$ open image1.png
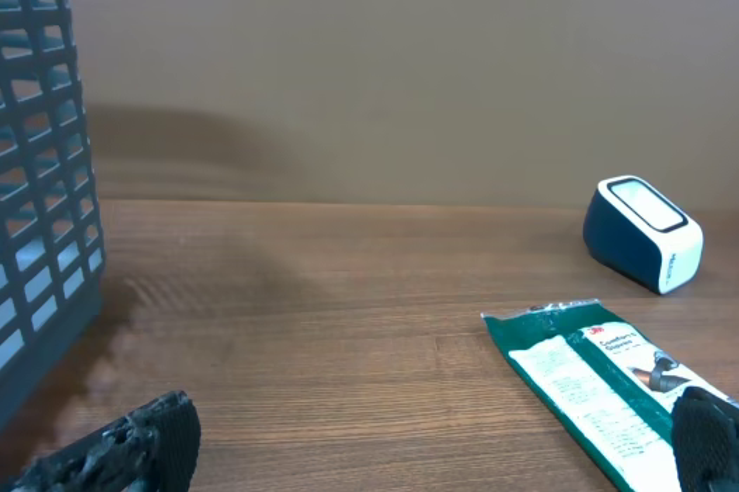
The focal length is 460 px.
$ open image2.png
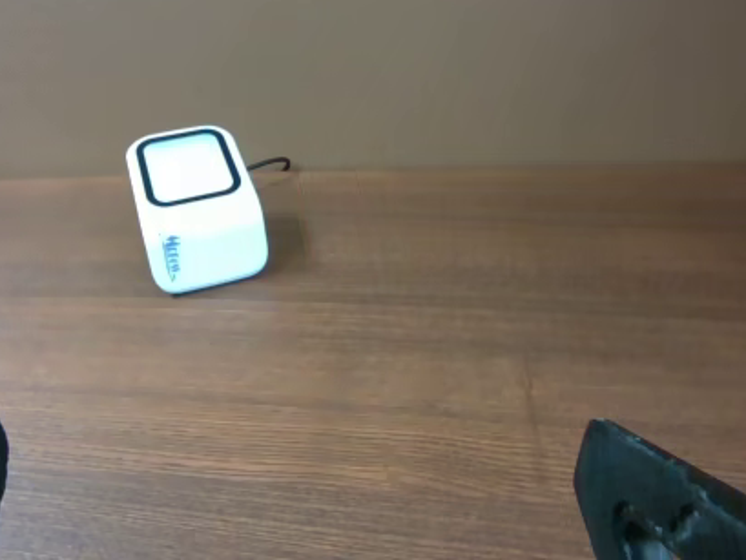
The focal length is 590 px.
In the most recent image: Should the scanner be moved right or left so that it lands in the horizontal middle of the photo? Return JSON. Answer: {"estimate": "right"}
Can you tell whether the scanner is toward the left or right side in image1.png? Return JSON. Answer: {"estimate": "right"}
